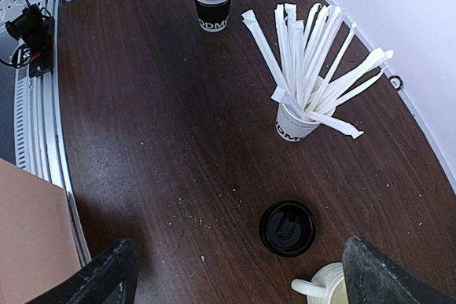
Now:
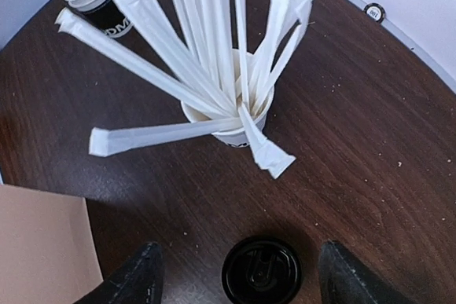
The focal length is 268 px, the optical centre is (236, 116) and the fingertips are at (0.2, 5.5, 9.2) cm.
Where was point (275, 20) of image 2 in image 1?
[360, 70]
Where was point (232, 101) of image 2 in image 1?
[303, 104]
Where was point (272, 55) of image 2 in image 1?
[344, 89]
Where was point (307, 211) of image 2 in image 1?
[323, 197]
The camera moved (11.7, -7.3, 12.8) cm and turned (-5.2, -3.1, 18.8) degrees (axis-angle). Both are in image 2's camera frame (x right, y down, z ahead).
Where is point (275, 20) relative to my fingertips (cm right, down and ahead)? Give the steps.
Same point in image 1: (360, 70)
Lens distortion: too large to triangulate
Estimated depth ≈ 16.4 cm
Right of the camera ≈ 2.5 cm
Down from the camera ≈ -6.2 cm
Offset = (right, down, depth) − fingertips = (2.5, -6.2, 16.4) − (0.2, 5.5, 9.2) = (2.3, -11.7, 7.2) cm
Between the fingers? no
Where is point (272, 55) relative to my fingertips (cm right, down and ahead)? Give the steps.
Same point in image 1: (344, 89)
Lens distortion: too large to triangulate
Estimated depth ≈ 19.8 cm
Right of the camera = (x − centre x) × depth / focal length = (272 − 236) × 19.8 / 268 = 2.7 cm
Down from the camera = (y − centre y) × depth / focal length = (55 − 116) × 19.8 / 268 = -4.5 cm
Offset = (right, down, depth) − fingertips = (2.7, -4.5, 19.8) − (0.2, 5.5, 9.2) = (2.5, -10.0, 10.6) cm
Between the fingers? no
